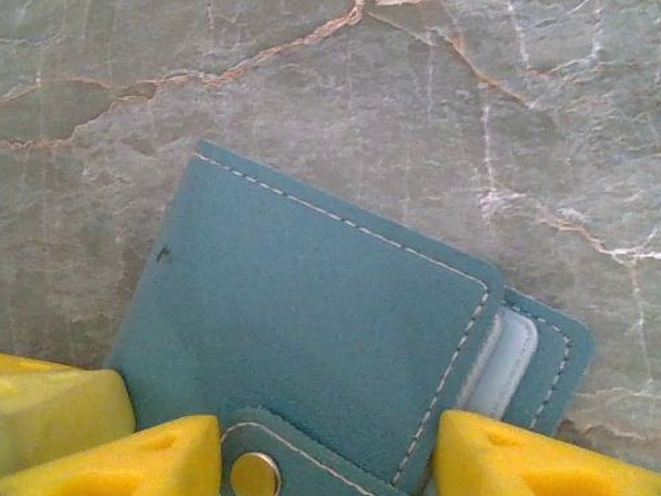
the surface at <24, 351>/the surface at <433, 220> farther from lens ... surface at <24, 351>
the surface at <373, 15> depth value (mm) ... 112
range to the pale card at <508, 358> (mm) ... 91
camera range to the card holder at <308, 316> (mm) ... 96
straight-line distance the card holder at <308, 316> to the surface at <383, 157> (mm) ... 37
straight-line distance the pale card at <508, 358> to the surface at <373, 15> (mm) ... 77
